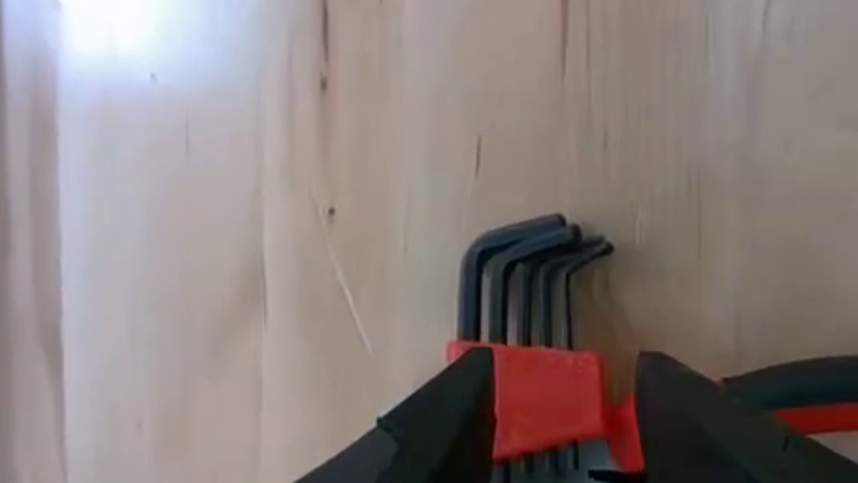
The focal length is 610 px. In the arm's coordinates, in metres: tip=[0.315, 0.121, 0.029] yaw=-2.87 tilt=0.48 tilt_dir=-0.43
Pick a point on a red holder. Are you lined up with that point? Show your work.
Red holder: at (532, 395)
Where the gripper would land: (594, 353)
Offset right in the image ≈ -0.012 m
Offset up in the image ≈ -0.009 m
Image right, in the arm's axes = (cos(yaw), sin(yaw)) = (cos(-2.87), sin(-2.87)) = (-0.963, -0.268)
Image up, in the arm's axes = (-sin(yaw), cos(yaw)) = (0.268, -0.963)
Move = offset right * image right + offset up * image up = -0.012 * (-0.963, -0.268) + (-0.009) * (0.268, -0.963) = (0.009, 0.012) m
Goal = tip + move = (0.315, 0.121) + (0.009, 0.012) = (0.324, 0.133) m
Distance to move = sqrt(0.009^2 + 0.012^2) = 0.015 m
Lined up (within 0.02 m)? 0.015 < 0.02, so yes
